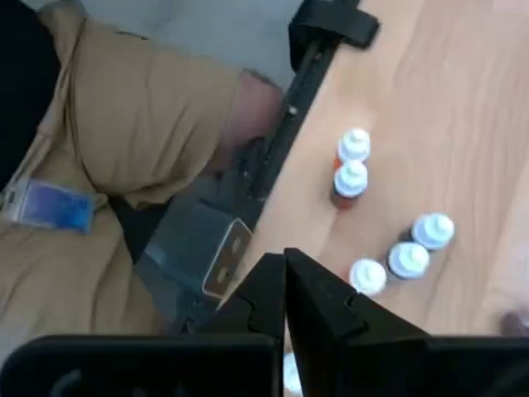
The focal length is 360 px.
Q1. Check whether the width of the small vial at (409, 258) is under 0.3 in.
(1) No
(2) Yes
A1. (1) No

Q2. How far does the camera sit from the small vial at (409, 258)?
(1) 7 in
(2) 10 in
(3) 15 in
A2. (1) 7 in

